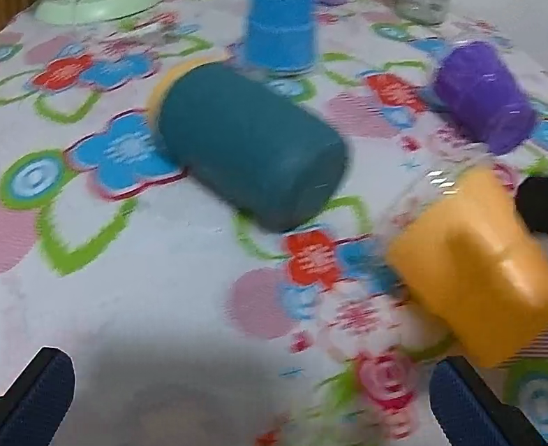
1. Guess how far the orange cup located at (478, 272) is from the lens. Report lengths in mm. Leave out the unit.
154
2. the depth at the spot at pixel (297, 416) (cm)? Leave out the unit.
16.0
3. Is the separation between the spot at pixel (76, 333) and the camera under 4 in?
No
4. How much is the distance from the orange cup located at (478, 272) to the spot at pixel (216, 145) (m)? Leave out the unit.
0.137
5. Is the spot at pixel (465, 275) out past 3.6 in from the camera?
Yes
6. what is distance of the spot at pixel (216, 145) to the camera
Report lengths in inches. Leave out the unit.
8.4
